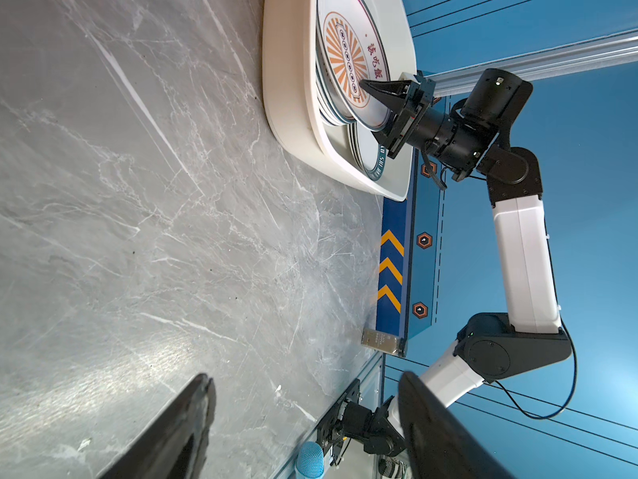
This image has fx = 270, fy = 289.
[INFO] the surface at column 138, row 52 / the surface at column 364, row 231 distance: 0.54 m
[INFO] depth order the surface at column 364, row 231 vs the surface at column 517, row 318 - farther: The surface at column 364, row 231
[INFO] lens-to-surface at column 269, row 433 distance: 0.39 m
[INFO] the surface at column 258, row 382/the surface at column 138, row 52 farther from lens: The surface at column 258, row 382
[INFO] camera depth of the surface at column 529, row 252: 0.37 m
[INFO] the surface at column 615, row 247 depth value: 0.63 m
